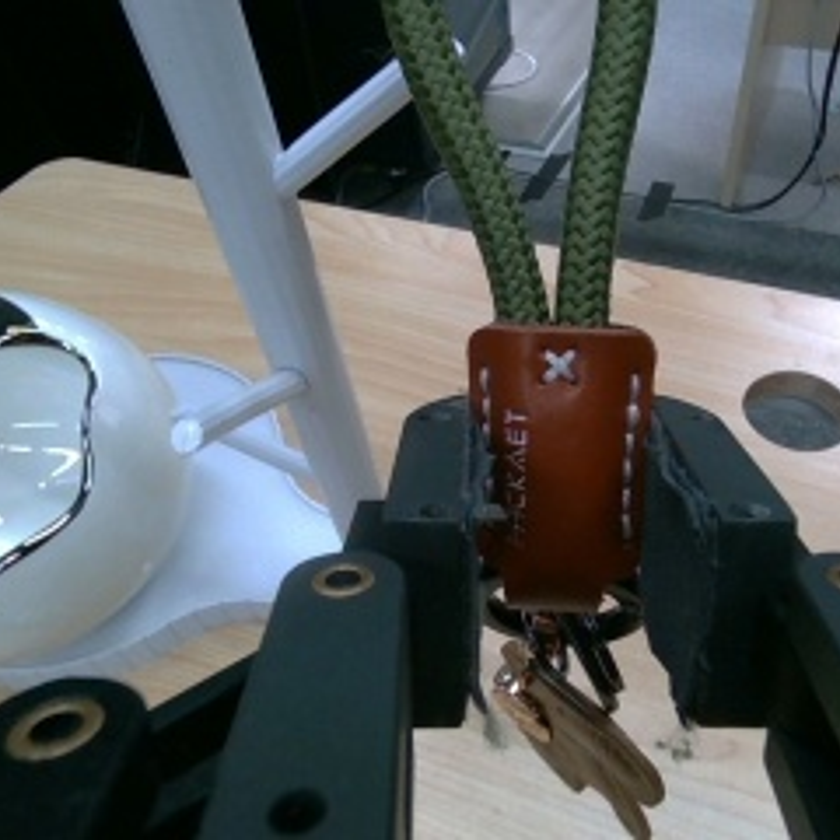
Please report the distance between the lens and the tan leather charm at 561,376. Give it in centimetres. 8.9 cm
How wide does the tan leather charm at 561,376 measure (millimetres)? 18 mm
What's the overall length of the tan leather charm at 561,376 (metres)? 0.035 m
